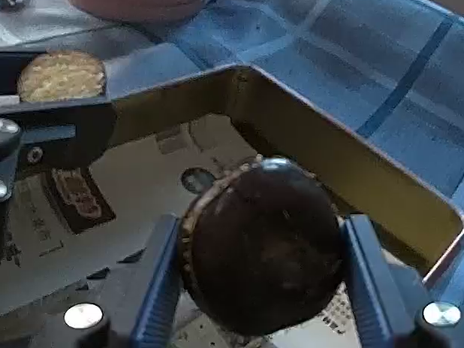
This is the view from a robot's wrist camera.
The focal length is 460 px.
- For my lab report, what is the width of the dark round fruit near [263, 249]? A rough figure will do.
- 4 cm
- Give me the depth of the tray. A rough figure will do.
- 20 cm
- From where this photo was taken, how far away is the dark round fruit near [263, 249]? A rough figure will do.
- 10 cm
